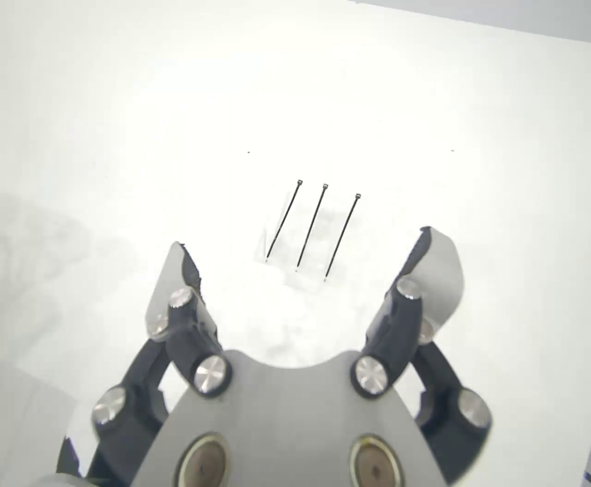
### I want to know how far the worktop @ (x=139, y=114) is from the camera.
27.9 cm.

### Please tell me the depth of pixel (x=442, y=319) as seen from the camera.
7.2 cm.

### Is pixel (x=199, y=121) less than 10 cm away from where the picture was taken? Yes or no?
No.

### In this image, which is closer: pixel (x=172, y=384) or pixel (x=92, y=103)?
Pixel (x=172, y=384).

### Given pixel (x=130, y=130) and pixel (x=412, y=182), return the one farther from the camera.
Pixel (x=130, y=130).

